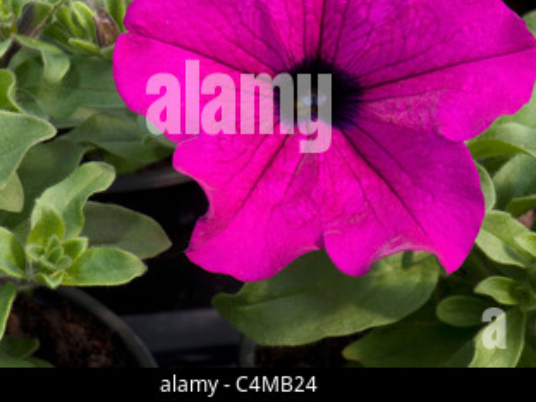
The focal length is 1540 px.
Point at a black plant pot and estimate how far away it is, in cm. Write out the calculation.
Position in the image: (76, 330)
Edge pixels: (12, 308), (157, 365)
Size in the image = √((157 − 12)² + (365 − 308)²) = 156 px
Physical size ≈ 3.4 cm
Depth = focal length × physical size / size in the image = 1540 × 3.4 / 156 = 33.6 cm
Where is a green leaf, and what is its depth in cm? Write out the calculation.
Position in the image: (328, 299)
Edge pixels: (220, 313), (437, 279)
Size in the image = √((437 − 220)² + (313 − 279)²) = 220 px
Physical size ≈ 4.2 cm
Depth = focal length × physical size / size in the image = 1540 × 4.2 / 220 = 29.4 cm
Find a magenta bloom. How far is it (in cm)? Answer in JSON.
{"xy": [375, 69], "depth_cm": 27.2}
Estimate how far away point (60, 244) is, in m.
0.268
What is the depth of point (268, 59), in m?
0.271
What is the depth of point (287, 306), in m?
0.295
